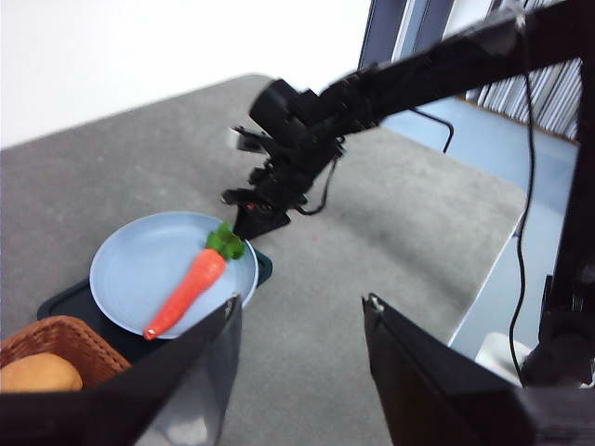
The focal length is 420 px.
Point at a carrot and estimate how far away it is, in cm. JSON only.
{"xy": [224, 245], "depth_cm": 61.0}
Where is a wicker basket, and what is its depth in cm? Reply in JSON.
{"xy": [65, 336], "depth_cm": 43.8}
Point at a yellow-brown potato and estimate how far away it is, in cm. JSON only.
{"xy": [44, 372], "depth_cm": 38.5}
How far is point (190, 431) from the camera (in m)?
0.087
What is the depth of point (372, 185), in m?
0.856
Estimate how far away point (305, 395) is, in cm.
48.6
